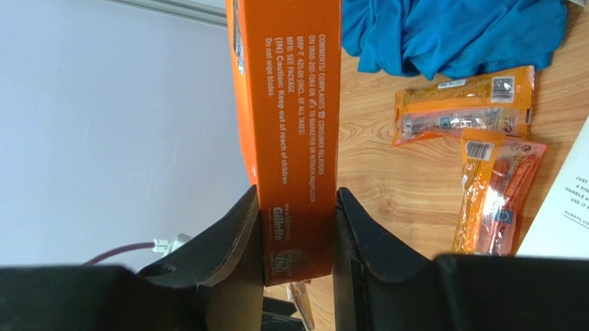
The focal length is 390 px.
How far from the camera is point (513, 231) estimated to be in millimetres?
339

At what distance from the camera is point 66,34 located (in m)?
0.746

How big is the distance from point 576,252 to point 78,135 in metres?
0.791

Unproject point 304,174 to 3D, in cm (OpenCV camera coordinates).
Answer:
(0.3, 0.3, 11.2)

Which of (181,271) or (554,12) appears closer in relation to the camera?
(181,271)

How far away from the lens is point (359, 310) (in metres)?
0.069

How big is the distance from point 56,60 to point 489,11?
2.450 feet

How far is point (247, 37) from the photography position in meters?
0.090

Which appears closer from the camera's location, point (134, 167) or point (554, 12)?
point (554, 12)

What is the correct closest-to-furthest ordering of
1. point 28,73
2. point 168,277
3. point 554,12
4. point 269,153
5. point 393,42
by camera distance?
1. point 168,277
2. point 269,153
3. point 554,12
4. point 393,42
5. point 28,73

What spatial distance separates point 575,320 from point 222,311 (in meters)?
0.051

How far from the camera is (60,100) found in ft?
2.433

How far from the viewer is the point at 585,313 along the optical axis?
31 mm

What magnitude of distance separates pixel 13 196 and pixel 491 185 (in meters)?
0.774

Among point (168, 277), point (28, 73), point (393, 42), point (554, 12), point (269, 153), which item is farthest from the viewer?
point (28, 73)

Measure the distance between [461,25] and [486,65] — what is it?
4.8cm

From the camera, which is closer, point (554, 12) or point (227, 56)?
point (554, 12)

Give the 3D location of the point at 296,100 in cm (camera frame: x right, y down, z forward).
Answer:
(0.1, -1.7, 10.0)

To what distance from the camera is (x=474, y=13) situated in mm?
353

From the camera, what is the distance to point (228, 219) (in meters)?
0.109

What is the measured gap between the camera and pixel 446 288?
0.036 metres

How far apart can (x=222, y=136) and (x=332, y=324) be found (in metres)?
0.469

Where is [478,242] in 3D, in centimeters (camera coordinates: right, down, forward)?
(16.4, 6.8, 34.8)
